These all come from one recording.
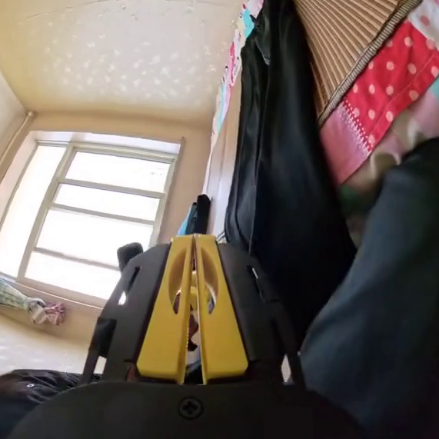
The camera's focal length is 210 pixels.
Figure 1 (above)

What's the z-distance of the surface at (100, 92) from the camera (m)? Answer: Roughly 1.84 metres.
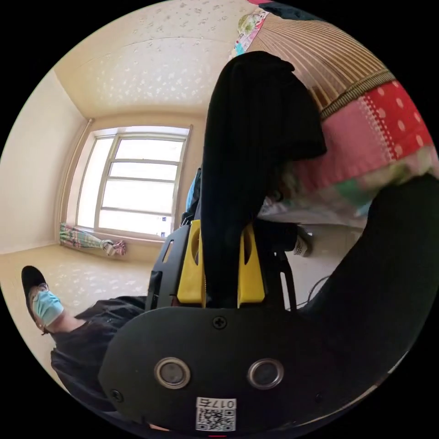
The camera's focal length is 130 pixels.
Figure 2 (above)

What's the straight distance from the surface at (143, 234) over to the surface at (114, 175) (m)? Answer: Roughly 1.13 metres.
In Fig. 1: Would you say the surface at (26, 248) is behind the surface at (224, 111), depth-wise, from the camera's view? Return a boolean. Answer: True
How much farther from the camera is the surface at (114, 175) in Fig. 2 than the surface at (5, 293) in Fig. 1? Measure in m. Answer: 0.40 metres.
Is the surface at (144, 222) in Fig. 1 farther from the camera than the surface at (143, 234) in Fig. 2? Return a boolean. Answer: True
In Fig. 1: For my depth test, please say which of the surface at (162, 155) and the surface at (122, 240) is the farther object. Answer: The surface at (162, 155).
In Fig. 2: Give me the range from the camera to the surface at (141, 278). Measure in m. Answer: Roughly 1.14 metres.
